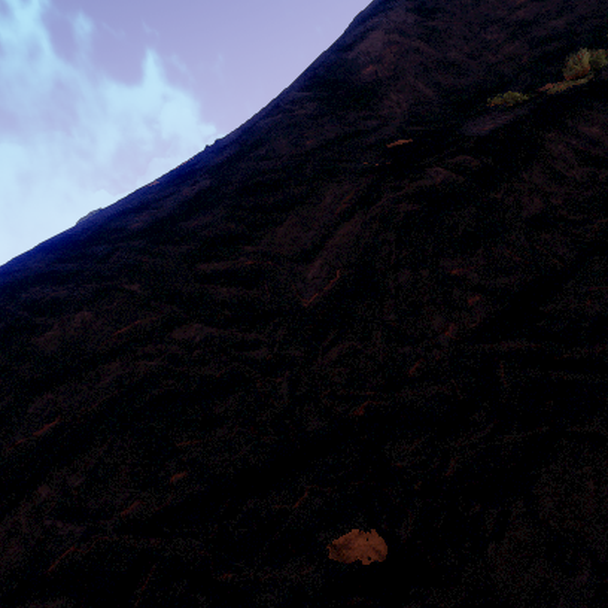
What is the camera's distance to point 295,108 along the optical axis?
29.1 ft

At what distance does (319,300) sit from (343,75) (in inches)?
236

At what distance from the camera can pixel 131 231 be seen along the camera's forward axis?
7247 mm

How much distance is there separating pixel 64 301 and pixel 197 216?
2017 millimetres

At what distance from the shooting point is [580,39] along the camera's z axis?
7.96m

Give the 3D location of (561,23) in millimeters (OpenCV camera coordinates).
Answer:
(5048, -5549, 8372)

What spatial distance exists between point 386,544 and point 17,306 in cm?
536

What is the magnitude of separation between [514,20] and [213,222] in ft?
24.9

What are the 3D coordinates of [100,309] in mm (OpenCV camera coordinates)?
(-2359, 17, 5978)

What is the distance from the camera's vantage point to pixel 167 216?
7.31 meters

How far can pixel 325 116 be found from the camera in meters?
8.40

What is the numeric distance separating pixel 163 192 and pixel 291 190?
8.51 ft

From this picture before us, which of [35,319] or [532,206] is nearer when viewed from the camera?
[532,206]

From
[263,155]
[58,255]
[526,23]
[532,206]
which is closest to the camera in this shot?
[532,206]

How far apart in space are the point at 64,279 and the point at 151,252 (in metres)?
1.11

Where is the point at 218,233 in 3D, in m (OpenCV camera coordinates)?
(-1.13, -0.99, 6.55)

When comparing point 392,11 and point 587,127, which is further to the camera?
point 392,11

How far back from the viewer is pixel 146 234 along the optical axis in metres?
7.06

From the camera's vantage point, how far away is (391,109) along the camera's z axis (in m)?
8.26

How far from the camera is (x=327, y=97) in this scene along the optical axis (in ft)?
28.9

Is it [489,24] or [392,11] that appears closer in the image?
[489,24]

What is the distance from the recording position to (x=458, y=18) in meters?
9.36

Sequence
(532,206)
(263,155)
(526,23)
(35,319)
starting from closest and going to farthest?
1. (532,206)
2. (35,319)
3. (263,155)
4. (526,23)
